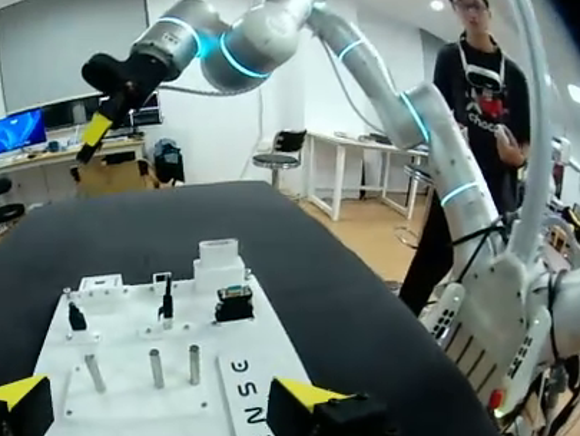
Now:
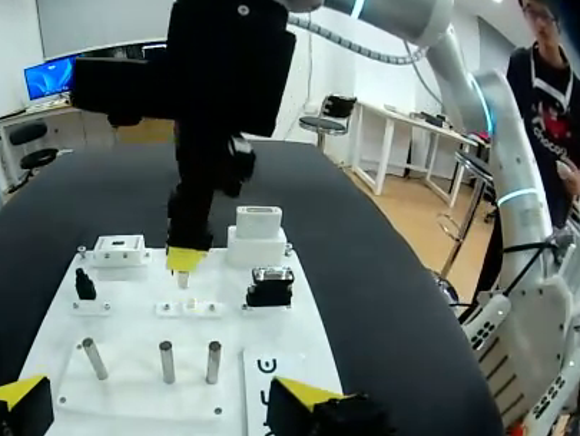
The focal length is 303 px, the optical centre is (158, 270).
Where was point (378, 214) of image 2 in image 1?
[328, 235]
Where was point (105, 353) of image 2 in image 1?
[101, 368]
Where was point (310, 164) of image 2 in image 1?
[260, 199]
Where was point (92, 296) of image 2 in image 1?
[83, 326]
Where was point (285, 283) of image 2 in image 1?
[246, 298]
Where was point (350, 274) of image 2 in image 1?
[304, 287]
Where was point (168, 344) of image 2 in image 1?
[155, 351]
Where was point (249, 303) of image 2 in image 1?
[218, 319]
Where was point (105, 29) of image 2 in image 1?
[61, 81]
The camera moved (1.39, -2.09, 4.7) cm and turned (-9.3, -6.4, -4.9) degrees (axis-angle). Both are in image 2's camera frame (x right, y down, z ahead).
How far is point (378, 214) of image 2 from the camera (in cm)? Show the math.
In image 1: (328, 235)
Lens distortion: too large to triangulate
Depth: about 38.1 cm
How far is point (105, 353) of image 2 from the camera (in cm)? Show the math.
In image 1: (101, 368)
Lens distortion: too large to triangulate
Depth: about 23.2 cm
